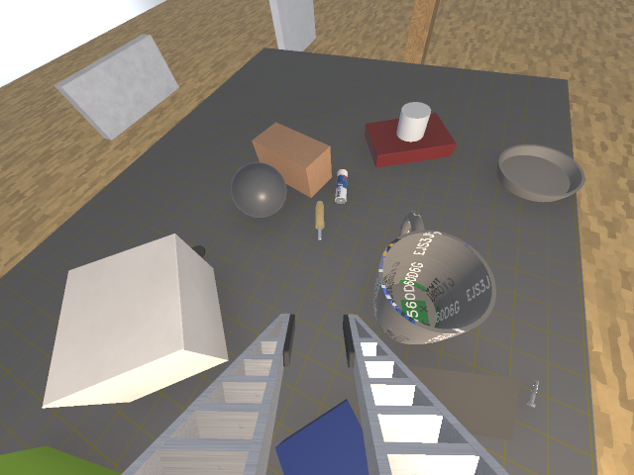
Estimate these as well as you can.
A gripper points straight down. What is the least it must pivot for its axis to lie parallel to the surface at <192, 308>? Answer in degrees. 0
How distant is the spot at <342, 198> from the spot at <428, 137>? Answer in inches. 6.2
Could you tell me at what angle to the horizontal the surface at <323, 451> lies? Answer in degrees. 0
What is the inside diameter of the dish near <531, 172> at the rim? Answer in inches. 3.3
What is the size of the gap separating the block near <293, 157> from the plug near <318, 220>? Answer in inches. 0.6
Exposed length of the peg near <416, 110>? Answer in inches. 1.4
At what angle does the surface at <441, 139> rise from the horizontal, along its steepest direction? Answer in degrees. 0
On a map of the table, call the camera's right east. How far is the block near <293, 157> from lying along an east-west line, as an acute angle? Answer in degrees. 39
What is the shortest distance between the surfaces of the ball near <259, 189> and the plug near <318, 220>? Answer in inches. 1.5
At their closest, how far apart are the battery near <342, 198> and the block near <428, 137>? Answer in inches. 1.7
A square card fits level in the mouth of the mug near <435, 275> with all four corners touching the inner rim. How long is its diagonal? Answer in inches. 2.7
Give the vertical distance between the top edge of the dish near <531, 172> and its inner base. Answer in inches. 0.5
